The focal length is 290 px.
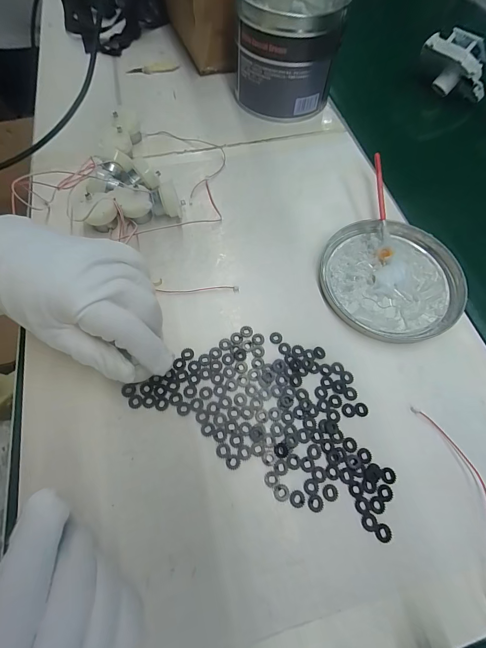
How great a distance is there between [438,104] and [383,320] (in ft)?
1.320

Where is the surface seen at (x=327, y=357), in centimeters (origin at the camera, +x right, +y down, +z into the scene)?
(7.1, 2.8, 24.7)

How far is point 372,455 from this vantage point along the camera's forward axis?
0.216 metres

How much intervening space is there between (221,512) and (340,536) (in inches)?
3.18

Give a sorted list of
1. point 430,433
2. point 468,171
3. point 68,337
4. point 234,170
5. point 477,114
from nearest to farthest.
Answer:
point 68,337, point 430,433, point 234,170, point 477,114, point 468,171

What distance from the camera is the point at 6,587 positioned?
13.1 cm

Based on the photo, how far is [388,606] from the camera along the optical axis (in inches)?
7.13

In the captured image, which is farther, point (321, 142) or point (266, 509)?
point (321, 142)

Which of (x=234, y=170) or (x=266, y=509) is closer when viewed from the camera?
(x=266, y=509)

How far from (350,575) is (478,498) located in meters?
0.104

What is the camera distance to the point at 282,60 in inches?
12.79

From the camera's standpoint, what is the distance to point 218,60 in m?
0.416

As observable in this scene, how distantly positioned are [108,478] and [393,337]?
0.824 ft

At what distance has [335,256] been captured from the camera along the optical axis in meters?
0.295

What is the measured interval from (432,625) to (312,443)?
4.71 inches

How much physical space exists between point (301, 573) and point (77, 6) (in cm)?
76.0

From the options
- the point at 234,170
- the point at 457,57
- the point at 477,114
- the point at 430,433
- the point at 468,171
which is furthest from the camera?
the point at 468,171

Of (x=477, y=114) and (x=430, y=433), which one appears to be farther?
(x=477, y=114)

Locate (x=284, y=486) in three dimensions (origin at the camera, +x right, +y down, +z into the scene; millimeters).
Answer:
(29, 114, 206)

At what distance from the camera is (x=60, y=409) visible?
0.712 ft

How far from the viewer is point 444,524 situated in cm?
19.8

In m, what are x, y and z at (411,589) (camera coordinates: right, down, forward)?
(0.106, 0.168, 0.185)

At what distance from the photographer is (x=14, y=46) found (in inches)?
29.48
